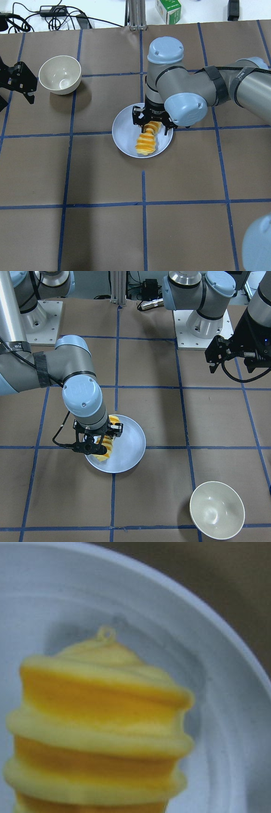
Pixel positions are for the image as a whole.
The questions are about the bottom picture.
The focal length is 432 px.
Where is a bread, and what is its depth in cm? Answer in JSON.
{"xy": [95, 763], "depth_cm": 12.8}
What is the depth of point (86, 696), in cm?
12.6
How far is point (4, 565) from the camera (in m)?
0.146
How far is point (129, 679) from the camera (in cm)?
12.7
